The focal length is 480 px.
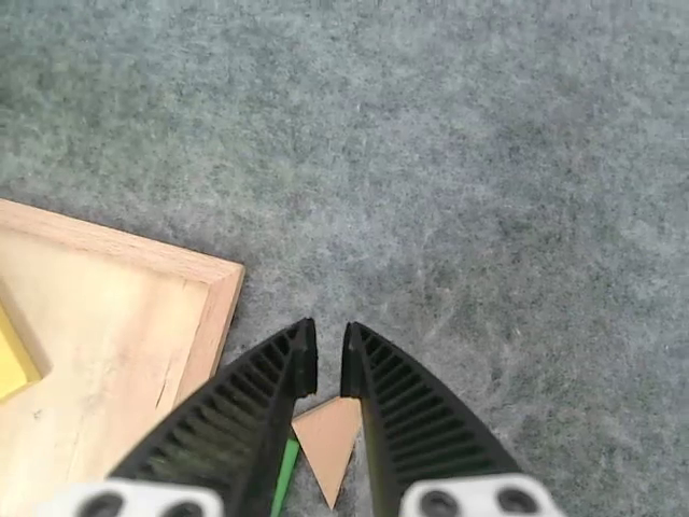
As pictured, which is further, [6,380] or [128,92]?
[128,92]

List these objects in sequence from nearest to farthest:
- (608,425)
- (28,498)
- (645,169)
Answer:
(28,498), (608,425), (645,169)

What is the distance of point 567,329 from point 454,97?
10.9cm

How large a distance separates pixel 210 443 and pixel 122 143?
15.0cm

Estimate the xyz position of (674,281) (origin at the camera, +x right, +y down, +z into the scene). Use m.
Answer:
(0.137, 0.010, 0.209)

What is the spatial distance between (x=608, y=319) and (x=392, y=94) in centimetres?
13.1

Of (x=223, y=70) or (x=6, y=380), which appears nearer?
(x=6, y=380)

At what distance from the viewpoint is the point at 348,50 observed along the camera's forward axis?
0.690 ft

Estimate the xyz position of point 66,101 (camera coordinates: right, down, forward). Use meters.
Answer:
(-0.116, -0.063, 0.195)

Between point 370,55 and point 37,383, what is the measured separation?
0.603ft

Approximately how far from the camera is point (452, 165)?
0.21m

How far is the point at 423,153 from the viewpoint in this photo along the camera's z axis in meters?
0.21

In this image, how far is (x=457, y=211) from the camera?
203 mm

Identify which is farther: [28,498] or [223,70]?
[223,70]

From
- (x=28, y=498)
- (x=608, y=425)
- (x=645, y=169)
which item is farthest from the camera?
(x=645, y=169)

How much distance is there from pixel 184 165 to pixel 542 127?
15.3cm

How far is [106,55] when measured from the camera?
0.655 feet

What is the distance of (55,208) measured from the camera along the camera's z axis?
188mm

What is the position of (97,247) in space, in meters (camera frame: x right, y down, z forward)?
(-0.095, -0.004, 0.180)

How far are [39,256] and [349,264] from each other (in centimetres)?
11.6

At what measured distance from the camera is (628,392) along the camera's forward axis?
0.20 meters

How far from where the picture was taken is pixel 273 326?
0.19m

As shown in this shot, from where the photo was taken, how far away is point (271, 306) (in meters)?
0.19
